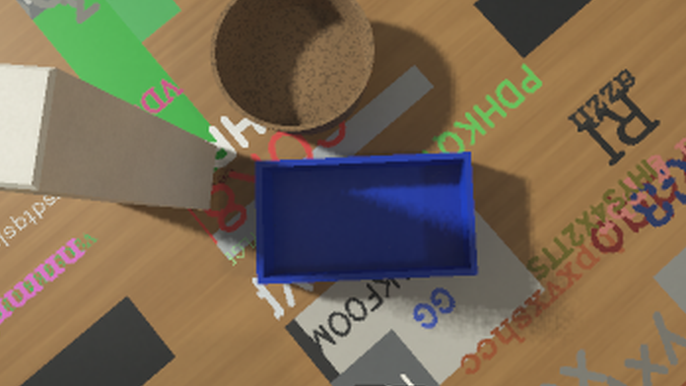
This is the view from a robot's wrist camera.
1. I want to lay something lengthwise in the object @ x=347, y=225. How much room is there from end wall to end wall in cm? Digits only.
6.1
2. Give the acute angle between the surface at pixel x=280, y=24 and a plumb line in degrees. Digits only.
89
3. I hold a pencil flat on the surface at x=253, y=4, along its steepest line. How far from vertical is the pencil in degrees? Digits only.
7
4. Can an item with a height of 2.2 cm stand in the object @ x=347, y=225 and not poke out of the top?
no
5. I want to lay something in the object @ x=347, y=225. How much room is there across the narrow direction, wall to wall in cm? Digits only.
3.3
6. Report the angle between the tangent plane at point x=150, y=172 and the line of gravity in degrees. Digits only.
0
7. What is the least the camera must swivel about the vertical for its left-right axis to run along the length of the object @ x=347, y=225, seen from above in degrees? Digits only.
2
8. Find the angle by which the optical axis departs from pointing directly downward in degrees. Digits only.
7
